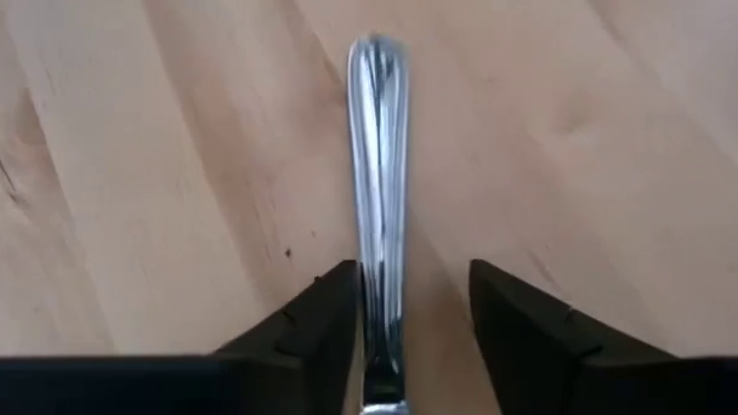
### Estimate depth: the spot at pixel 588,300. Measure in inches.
3.8

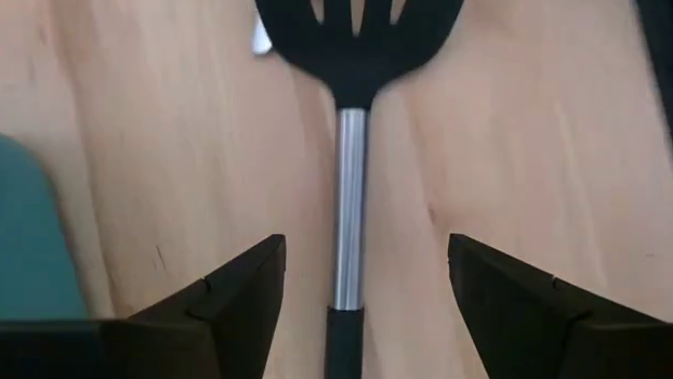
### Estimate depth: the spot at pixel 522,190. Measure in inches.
8.1

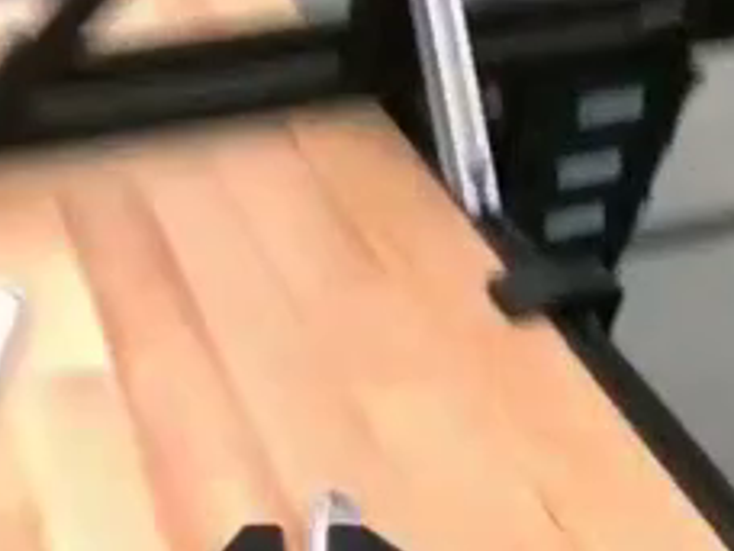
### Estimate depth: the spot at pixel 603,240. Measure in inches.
29.3

